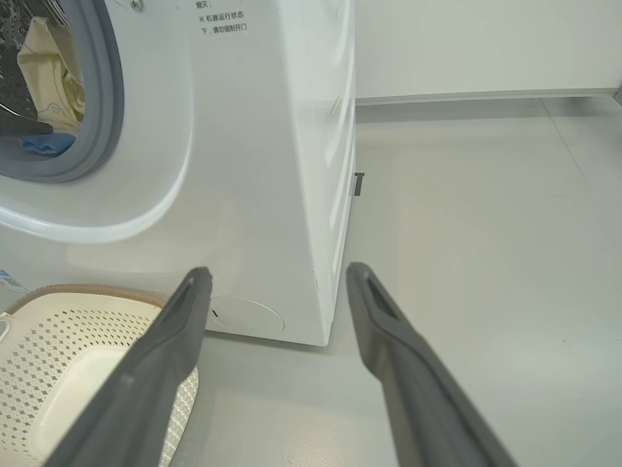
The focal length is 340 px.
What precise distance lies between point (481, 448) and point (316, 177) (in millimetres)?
259

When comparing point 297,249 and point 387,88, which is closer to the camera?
point 297,249

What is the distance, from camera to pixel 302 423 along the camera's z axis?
44.3 cm

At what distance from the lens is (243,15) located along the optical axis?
18.6 cm

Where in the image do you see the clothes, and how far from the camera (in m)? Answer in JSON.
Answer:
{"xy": [46, 72], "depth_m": 0.386}

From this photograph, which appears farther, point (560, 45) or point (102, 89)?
point (560, 45)

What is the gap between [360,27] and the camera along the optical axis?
0.771 metres

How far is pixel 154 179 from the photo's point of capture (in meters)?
0.320

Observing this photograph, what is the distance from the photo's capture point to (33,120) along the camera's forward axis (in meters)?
0.397

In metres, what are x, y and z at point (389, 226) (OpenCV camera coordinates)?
(0.150, -0.014, 0.680)

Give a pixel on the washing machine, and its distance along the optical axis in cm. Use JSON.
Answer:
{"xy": [253, 155], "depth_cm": 25.8}

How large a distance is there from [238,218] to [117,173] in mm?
136

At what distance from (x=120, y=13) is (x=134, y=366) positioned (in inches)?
9.50

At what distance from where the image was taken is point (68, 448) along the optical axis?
52 mm

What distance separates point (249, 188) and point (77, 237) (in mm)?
269

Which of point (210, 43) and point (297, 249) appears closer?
point (210, 43)

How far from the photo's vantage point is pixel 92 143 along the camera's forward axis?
296 mm

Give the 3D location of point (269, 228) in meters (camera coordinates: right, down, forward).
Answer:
(-0.039, -0.005, 0.318)

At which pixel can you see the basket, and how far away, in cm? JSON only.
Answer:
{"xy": [66, 329], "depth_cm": 50.3}

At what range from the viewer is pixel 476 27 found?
2.495 ft
